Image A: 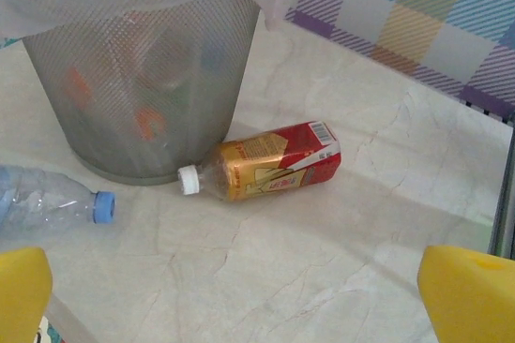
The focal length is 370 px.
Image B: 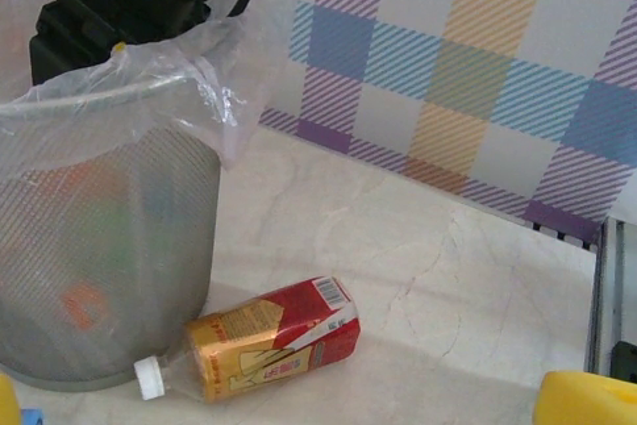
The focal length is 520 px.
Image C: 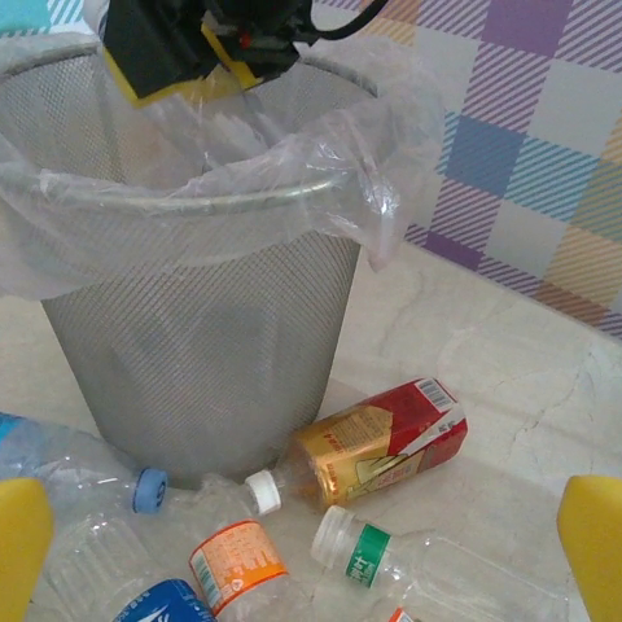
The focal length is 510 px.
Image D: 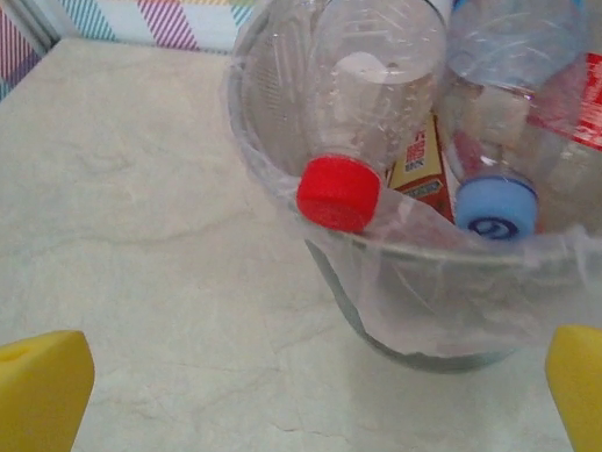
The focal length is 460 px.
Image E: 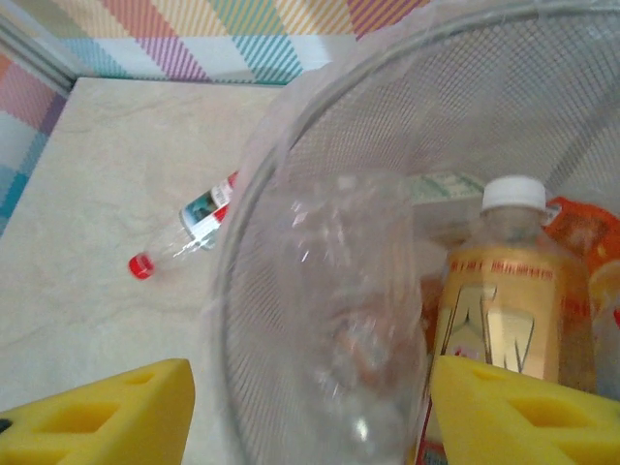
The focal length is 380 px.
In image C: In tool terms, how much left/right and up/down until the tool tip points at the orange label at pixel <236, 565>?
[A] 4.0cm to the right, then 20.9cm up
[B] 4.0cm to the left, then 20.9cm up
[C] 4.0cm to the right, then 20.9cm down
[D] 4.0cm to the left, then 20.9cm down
D
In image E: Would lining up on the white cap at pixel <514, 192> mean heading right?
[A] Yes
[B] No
A
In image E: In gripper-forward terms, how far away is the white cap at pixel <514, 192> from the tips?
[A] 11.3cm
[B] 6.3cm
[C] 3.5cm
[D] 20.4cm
A
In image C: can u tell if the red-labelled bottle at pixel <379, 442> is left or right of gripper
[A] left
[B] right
B
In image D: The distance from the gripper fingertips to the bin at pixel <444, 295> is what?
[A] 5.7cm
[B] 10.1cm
B
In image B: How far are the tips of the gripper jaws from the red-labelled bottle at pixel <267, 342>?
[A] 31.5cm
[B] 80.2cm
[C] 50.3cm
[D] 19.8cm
A
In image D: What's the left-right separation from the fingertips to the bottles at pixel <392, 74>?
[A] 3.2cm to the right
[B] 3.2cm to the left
A
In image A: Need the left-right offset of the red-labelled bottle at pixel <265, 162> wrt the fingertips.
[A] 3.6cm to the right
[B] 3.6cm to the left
A
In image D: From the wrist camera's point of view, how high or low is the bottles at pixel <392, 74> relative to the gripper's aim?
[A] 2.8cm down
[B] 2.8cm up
B
